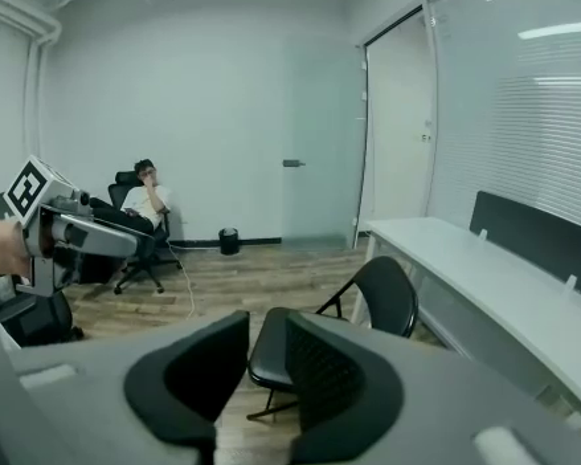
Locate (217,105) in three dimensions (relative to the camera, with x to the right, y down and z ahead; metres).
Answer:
(-0.712, -1.279, 1.691)

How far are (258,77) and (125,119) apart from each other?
1.515 metres

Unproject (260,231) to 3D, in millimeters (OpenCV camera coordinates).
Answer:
(-351, -13, 2294)

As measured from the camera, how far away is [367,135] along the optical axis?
6.545ft

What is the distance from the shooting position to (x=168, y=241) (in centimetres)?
213.1

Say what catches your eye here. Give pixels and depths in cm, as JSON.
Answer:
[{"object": "person", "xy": [147, 200], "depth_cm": 154.3}, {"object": "small black bin", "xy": [226, 240], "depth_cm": 214.6}]

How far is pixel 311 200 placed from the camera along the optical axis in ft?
7.018

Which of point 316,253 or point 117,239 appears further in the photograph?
point 316,253

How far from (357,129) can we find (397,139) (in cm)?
83.2

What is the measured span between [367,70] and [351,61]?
0.199 meters

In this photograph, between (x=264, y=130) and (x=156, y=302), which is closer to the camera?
(x=156, y=302)

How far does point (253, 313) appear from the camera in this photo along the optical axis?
1.426 meters

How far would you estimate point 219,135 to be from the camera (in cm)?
181.0

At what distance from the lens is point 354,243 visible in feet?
7.983

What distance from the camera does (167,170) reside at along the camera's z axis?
182.9 centimetres

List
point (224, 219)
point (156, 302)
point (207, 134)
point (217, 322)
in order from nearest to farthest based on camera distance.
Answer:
1. point (217, 322)
2. point (156, 302)
3. point (207, 134)
4. point (224, 219)

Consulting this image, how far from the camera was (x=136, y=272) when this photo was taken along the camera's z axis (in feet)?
4.964

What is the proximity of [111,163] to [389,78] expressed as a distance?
3.523 meters
